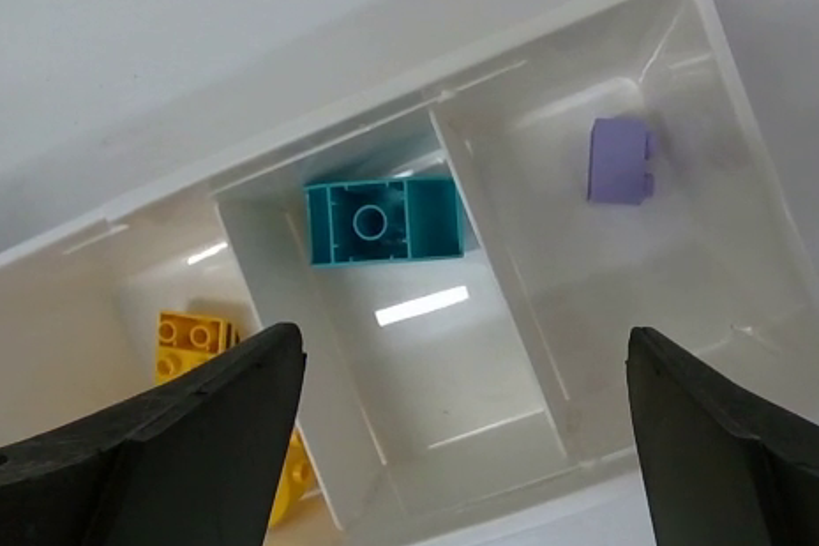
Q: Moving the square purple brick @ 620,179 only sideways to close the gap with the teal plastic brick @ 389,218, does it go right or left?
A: Left.
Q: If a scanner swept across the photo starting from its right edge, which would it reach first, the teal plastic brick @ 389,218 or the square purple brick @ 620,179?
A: The square purple brick.
